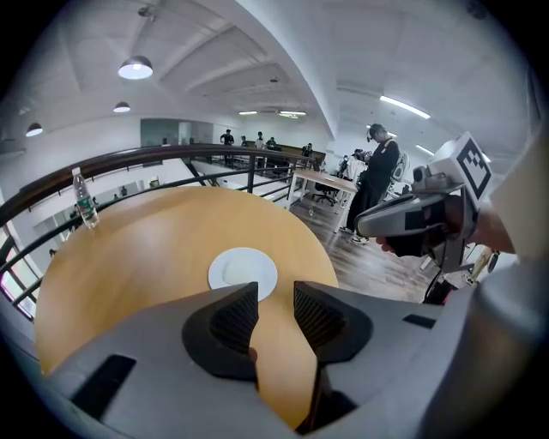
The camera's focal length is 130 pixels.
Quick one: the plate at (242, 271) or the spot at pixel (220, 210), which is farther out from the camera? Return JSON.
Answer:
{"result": "spot at pixel (220, 210)"}
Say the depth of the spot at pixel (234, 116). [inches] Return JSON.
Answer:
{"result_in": 221.3}
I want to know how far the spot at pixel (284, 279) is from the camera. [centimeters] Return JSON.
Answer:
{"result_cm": 28.5}
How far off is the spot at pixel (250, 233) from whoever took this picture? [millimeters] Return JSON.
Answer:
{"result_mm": 410}
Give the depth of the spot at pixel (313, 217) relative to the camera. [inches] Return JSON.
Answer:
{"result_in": 94.6}
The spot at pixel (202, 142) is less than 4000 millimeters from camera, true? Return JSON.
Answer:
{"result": false}
